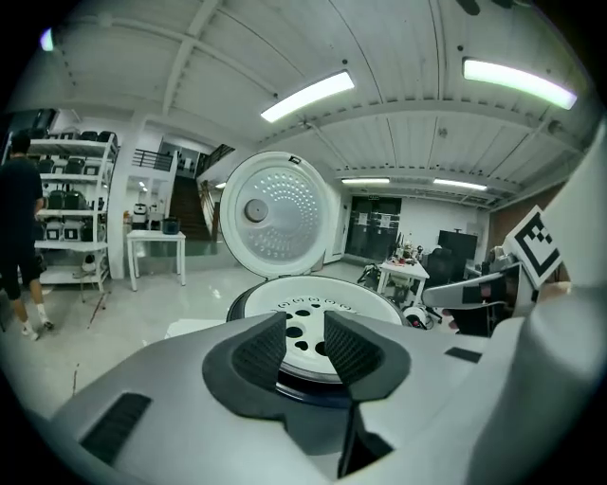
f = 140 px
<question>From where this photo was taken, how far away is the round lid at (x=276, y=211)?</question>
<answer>approx. 29 cm</answer>
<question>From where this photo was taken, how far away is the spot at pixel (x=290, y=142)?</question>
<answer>approx. 266 cm</answer>
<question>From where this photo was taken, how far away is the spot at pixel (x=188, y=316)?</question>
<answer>approx. 117 cm</answer>
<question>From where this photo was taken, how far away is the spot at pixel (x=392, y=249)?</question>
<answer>approx. 208 cm</answer>
